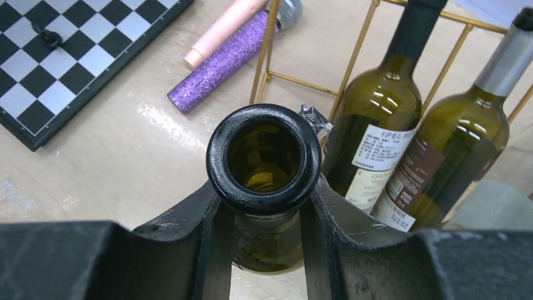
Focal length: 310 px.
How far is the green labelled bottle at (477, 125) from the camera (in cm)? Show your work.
Physical span ≈ 6.7 cm
Endpoints: (443, 99), (504, 146)
Span in the image = sqrt((504 - 443)^2 + (146 - 99)^2) = 77 px
Distance from the camera = focal length * physical span / span in the image = 310 * 6.7 / 77 = 27.0 cm
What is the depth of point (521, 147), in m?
0.30
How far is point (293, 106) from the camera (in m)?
0.45
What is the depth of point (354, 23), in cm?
49.5
